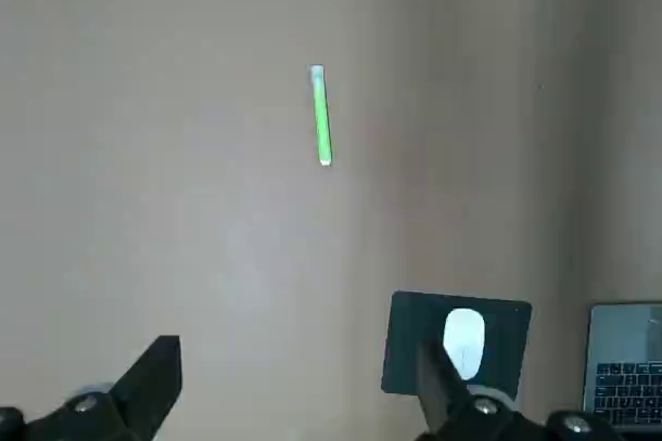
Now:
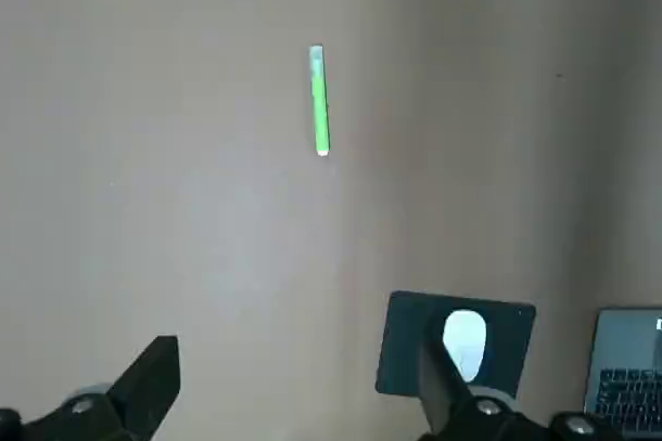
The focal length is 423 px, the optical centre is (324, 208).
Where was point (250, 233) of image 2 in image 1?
[259, 239]
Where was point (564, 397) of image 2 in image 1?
[564, 392]
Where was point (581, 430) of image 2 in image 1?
on the gripper
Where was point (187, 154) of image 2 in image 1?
[200, 167]
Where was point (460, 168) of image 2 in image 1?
[453, 174]
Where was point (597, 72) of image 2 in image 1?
[574, 82]
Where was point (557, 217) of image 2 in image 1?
[546, 217]
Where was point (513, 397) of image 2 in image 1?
[512, 395]
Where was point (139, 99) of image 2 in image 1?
[156, 117]
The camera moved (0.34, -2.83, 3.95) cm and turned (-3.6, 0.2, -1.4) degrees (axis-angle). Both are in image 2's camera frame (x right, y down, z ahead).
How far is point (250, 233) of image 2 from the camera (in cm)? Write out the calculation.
In image 1: (259, 239)
Lens distortion: small
Without the rotation = (259, 239) rotated by (3.6, -0.2, 1.4) degrees = (257, 211)
Parallax in y = 211 - 233 = -22 px
Pixels from centre = 211 - 208 = 3 px
Depth = (focal length * move down - pixels from centre * move ahead) / parallax = (423 * (-2.83) - 3 * 3.95) / (-22) = (-1197.09 - 11.85) / (-22) = -1208.94 / (-22) = 55.0 cm
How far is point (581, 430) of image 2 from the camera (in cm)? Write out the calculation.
In image 1: it moves with the camera, so can't triangulate
Estimated depth ~ 8.7 cm
